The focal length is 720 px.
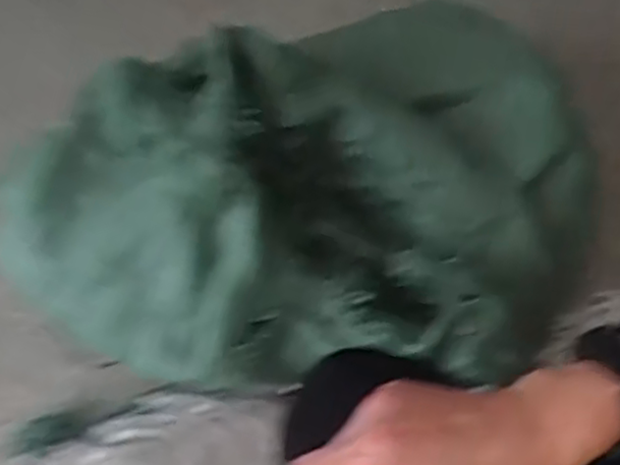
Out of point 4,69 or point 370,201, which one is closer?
point 370,201

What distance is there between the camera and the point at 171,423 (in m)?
0.77

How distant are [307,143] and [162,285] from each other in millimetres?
203

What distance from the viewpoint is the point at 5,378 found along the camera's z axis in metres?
1.01

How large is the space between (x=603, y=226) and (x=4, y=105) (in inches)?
42.71

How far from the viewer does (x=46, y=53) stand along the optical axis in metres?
1.35

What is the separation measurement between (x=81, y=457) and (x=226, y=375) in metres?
0.18

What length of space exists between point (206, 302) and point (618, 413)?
47.5cm

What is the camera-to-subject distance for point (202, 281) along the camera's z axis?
2.407 ft

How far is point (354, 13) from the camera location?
1.37m

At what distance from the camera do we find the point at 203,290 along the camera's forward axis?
73.4 cm

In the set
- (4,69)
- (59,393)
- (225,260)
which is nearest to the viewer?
(225,260)

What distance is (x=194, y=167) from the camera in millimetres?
701

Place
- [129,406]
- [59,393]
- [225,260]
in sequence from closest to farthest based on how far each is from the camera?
[225,260]
[129,406]
[59,393]

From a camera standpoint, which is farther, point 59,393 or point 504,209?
point 59,393

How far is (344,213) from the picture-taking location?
803 millimetres

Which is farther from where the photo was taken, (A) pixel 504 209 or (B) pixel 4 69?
(B) pixel 4 69

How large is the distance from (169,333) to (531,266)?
0.41 meters

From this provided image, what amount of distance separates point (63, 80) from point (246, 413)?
848 mm

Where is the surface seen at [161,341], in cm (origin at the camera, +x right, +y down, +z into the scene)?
(-14.8, 11.0, 74.9)

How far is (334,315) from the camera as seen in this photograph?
743 mm

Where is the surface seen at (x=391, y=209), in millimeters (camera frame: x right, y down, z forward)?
(91, -26, 799)

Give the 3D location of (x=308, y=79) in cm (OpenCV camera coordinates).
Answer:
(0.0, -16.8, 81.6)
